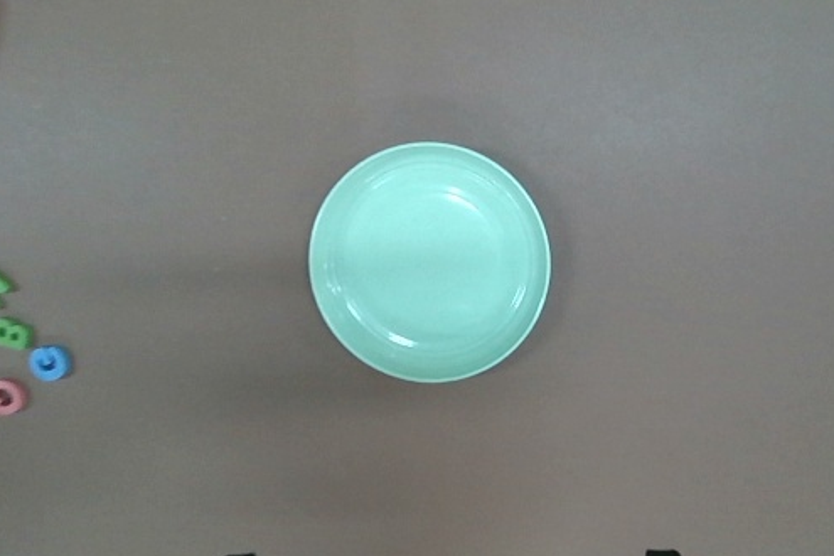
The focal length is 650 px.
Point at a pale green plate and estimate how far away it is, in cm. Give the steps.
Pixel: (428, 263)
Edge pixels: (309, 262), (551, 262)
Apparent size = 551 - 309 = 242 px
Physical size: about 19.9 cm
Distance = focal length * physical size / apparent size = 650 * 19.9 / 242 = 53.5 cm
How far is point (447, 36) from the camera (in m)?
0.517
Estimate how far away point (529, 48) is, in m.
0.518
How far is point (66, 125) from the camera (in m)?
0.537
